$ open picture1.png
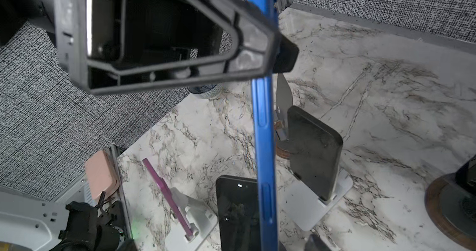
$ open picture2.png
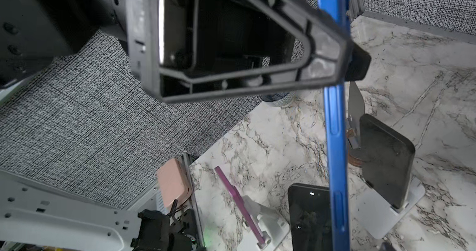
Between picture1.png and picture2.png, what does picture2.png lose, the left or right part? right
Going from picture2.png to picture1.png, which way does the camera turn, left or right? right
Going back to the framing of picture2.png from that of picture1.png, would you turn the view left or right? left
